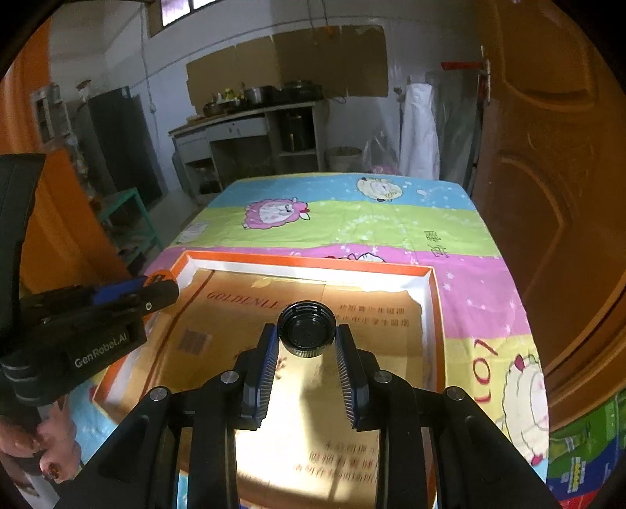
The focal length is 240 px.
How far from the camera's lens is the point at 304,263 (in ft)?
0.850

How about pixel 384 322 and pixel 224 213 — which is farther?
pixel 224 213

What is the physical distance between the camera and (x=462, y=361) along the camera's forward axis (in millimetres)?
177

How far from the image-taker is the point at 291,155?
1.596m

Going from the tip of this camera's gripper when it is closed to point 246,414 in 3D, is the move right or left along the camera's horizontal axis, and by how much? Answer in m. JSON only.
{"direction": "left", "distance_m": 0.020}

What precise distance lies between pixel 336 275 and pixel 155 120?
2.894 m

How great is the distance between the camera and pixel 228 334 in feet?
0.742

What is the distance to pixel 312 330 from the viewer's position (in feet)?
0.410

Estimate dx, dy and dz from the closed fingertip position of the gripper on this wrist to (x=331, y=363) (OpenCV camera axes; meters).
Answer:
(0.018, 0.043, 0.061)

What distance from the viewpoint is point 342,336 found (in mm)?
107

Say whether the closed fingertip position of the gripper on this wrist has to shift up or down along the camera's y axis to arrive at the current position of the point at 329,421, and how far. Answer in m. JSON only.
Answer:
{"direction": "down", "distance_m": 0.080}

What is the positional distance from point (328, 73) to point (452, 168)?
121.8cm

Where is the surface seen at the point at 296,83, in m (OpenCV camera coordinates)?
(-0.081, -1.234, 1.267)

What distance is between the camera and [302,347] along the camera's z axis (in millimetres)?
121

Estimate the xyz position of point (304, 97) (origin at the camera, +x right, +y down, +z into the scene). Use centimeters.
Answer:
(-2.3, -108.3, 125.6)

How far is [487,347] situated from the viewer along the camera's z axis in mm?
179

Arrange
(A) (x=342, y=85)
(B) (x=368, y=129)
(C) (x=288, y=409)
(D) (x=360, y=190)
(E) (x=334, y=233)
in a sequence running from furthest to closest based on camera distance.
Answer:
1. (B) (x=368, y=129)
2. (A) (x=342, y=85)
3. (D) (x=360, y=190)
4. (E) (x=334, y=233)
5. (C) (x=288, y=409)

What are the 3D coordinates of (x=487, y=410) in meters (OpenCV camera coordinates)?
(0.153, 0.121, 0.136)

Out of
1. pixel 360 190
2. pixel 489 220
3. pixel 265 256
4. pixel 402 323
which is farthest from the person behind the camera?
pixel 489 220

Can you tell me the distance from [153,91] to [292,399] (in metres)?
2.997

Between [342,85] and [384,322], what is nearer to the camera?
[384,322]

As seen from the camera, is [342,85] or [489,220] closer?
[489,220]

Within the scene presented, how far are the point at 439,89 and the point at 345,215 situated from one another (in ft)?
6.167

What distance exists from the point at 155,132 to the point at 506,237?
310.2cm

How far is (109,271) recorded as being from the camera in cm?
26.9

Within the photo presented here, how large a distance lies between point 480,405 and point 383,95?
6.837 feet

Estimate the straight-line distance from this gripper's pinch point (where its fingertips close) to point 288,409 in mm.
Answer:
86
